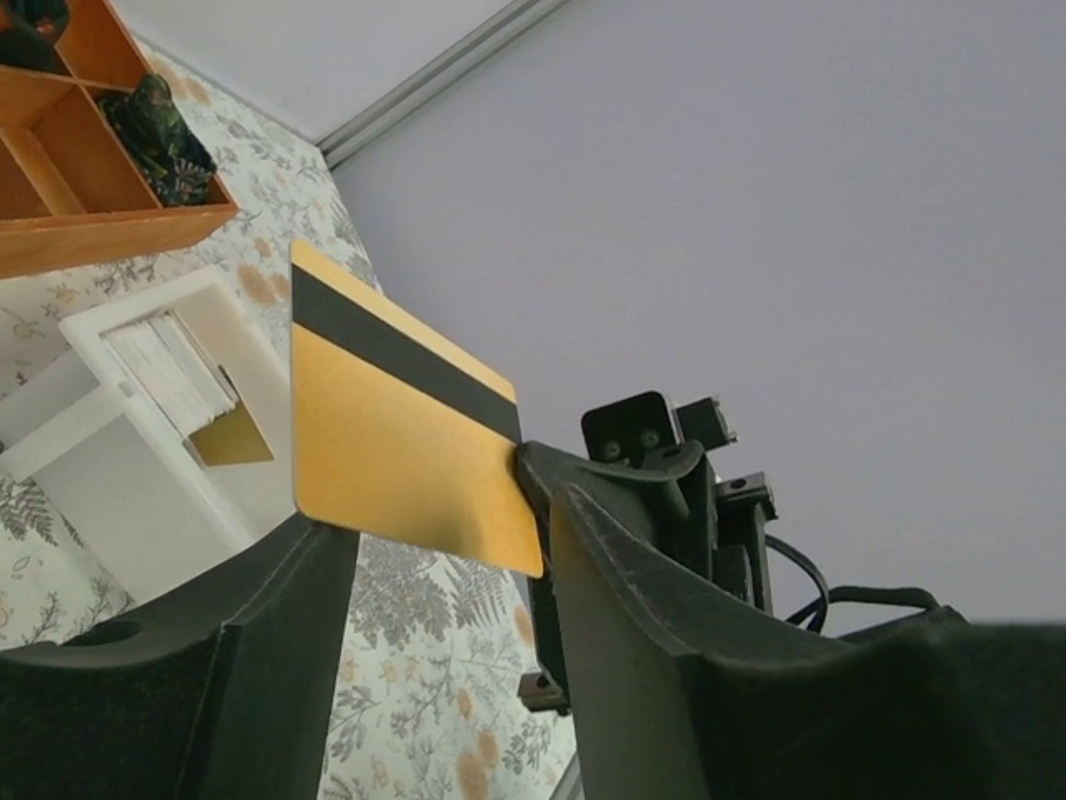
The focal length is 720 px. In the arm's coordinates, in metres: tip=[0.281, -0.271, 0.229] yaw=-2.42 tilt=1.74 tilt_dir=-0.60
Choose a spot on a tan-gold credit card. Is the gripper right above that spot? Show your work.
Tan-gold credit card: pixel (398, 417)
Where the gripper would land: (450, 500)
Error right in the picture ≈ -0.020 m
Error up in the picture ≈ 0.004 m
Picture right, in the arm's axes = (cos(yaw), sin(yaw)) = (cos(-2.42), sin(-2.42)) = (-0.751, -0.661)
Picture up, in the arm's axes = (-sin(yaw), cos(yaw)) = (0.661, -0.751)
Move = error right × picture right + error up × picture up = -0.020 × (-0.751, -0.661) + 0.004 × (0.661, -0.751) = (0.018, 0.010) m
Goal = tip + move = (0.281, -0.271) + (0.018, 0.010) = (0.299, -0.261) m
Length of the move = √(0.018² + 0.010²) = 0.021 m
Lined up (within 0.02 m)? 0.021 ≥ 0.02, so no
